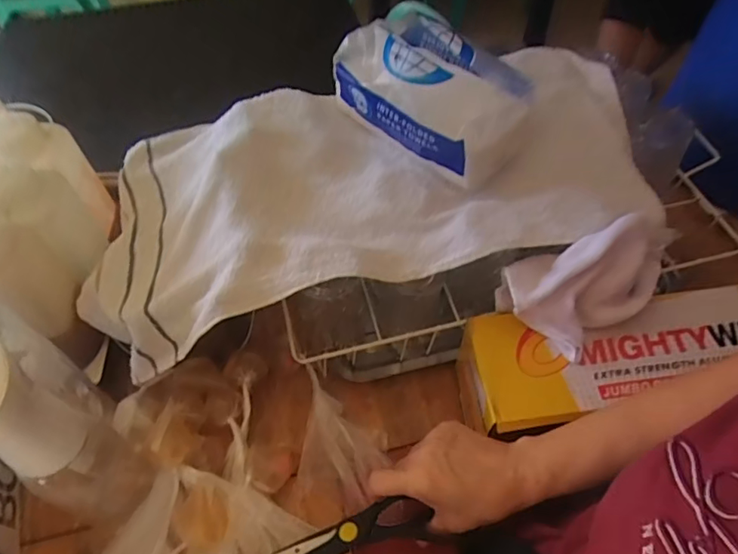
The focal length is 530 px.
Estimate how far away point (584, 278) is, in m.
0.466
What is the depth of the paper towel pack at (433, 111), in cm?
55.5
